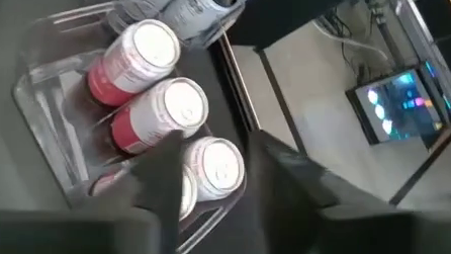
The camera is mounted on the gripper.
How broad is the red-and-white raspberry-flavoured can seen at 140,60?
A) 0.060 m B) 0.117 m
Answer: A) 0.060 m
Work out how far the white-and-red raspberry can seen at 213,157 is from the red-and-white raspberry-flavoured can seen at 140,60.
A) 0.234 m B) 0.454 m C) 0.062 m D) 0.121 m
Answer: D) 0.121 m
